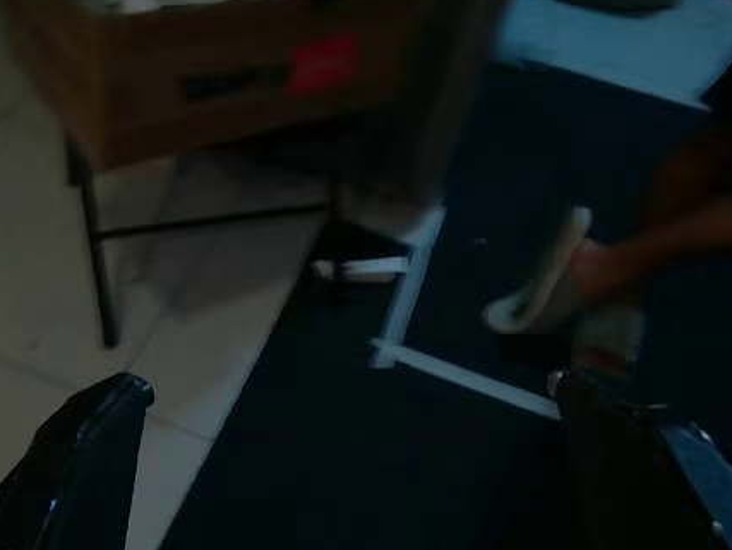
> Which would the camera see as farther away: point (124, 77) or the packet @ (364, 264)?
the packet @ (364, 264)
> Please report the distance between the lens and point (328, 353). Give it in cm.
roughly 107.7 cm
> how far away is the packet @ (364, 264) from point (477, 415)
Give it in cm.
roughly 32.2 cm
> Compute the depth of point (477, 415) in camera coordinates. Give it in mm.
roughly 1054 mm
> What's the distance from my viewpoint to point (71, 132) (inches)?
roughly 29.9 in
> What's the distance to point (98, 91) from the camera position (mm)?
roughly 665 mm
